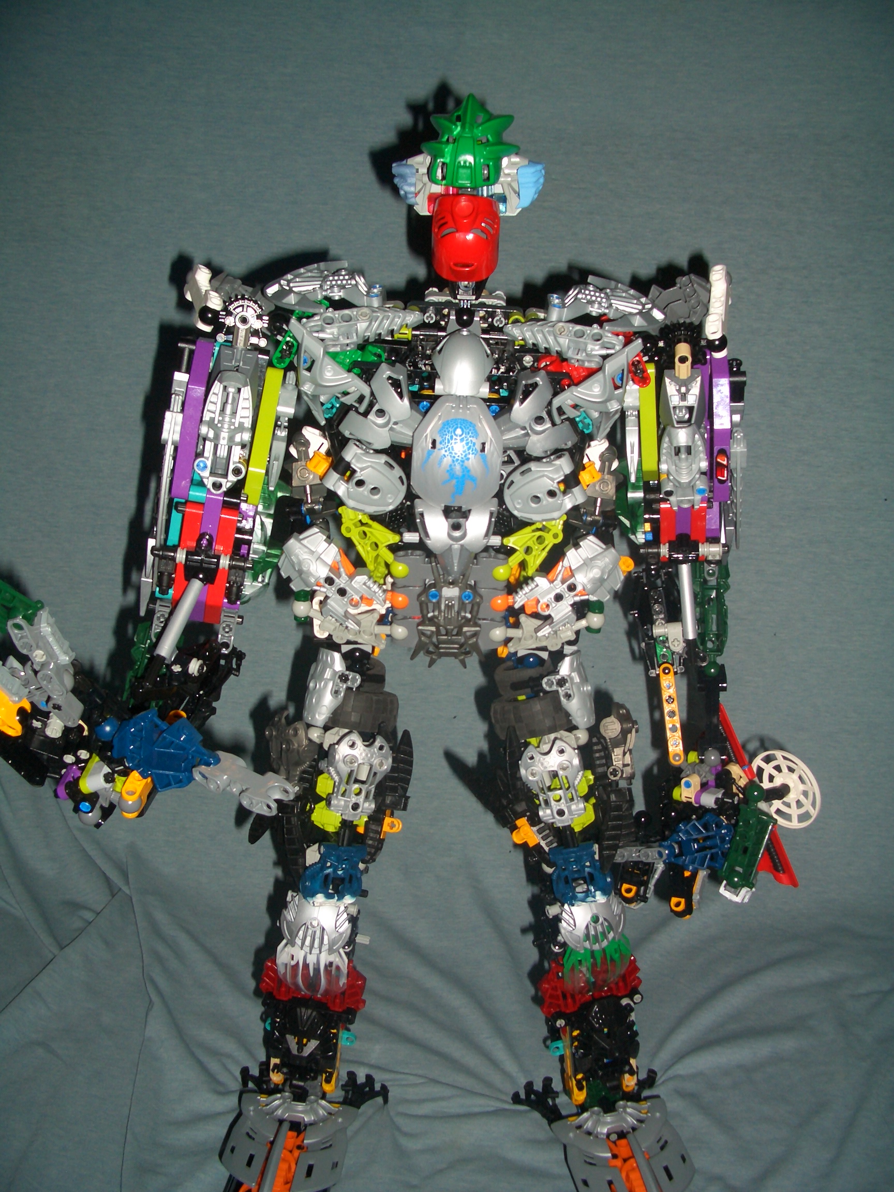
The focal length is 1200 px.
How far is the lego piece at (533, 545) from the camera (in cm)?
58.8
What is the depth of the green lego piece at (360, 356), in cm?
55.5
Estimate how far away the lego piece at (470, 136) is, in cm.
52.2
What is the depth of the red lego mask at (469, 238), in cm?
56.5
